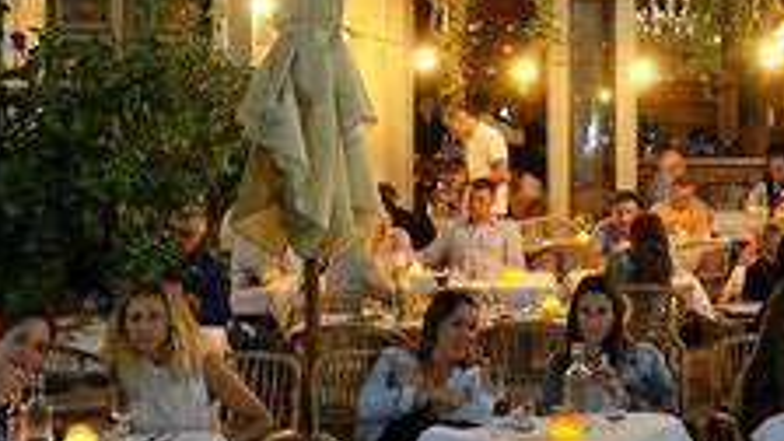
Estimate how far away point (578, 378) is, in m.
5.250
